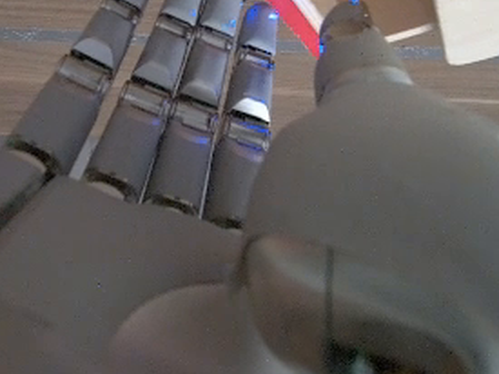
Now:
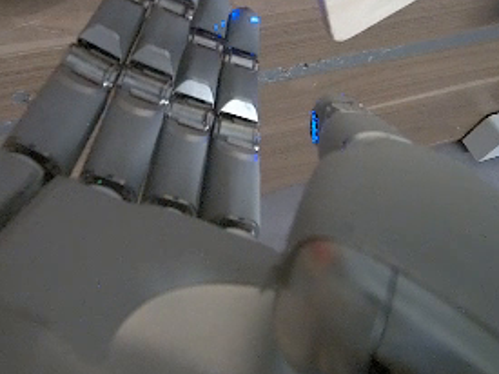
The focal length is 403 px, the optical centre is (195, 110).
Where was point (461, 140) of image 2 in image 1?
out of view
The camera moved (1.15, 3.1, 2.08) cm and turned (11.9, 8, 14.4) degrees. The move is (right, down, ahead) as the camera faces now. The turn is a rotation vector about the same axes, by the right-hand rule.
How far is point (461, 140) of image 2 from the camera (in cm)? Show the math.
Match in image 1: out of view, so can't triangulate
Depth ~ 72.6 cm
